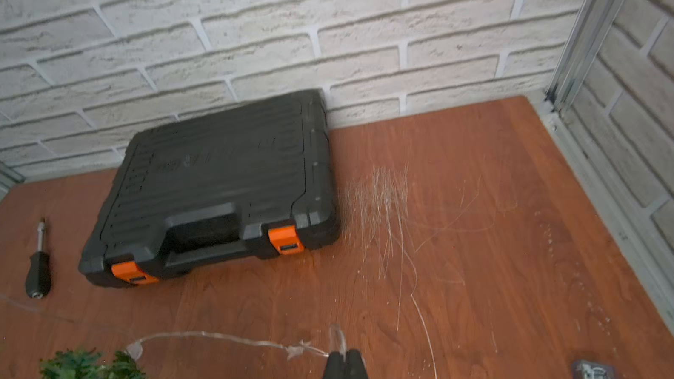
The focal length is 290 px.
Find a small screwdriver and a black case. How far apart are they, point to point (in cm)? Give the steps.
Small screwdriver: at (38, 280), depth ≈ 46.3 cm
Black case: at (225, 175), depth ≈ 42.9 cm
Offset in the image plane ≈ 35.4 cm
Depth offset = 46.3 - 42.9 = 3.4 cm
Total distance = √(offset in the image plane² + depth offset²) = √(35.4² + 3.4²) = 35.6 cm
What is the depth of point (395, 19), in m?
0.43
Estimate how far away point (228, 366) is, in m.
0.35
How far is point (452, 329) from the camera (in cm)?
33.3
